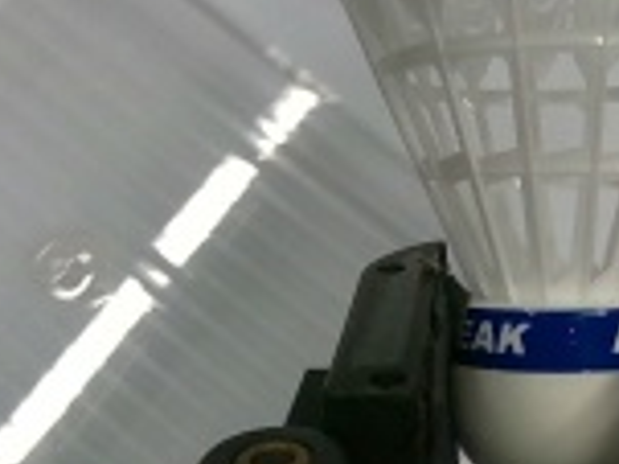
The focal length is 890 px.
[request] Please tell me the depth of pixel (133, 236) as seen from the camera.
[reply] 282 millimeters from the camera.
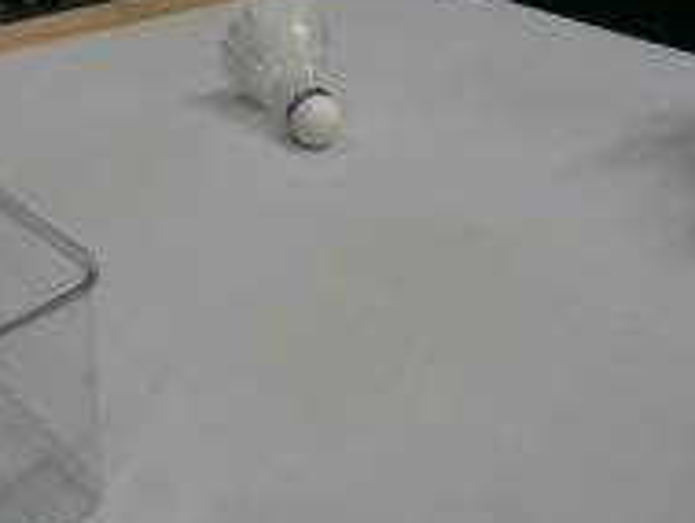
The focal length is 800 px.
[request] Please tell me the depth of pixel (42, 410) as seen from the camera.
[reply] 169 millimeters from the camera.
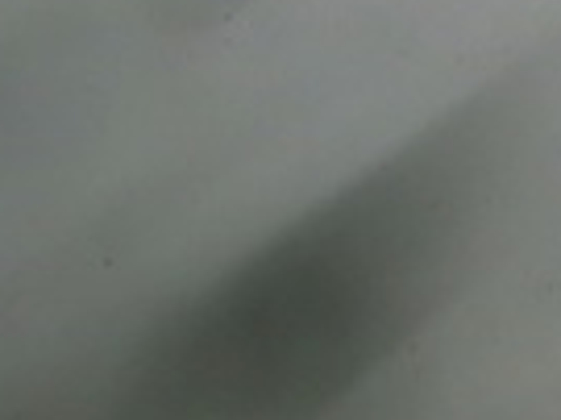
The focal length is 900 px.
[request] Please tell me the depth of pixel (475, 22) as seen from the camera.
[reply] 155 millimeters from the camera.
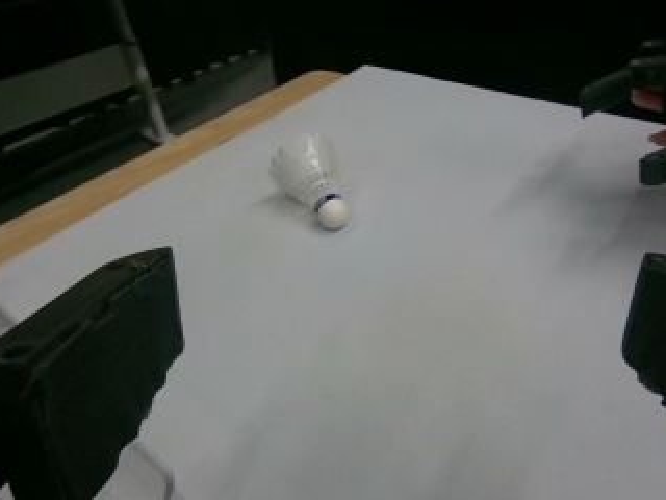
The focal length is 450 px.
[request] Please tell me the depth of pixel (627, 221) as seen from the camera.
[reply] 359 millimeters from the camera.
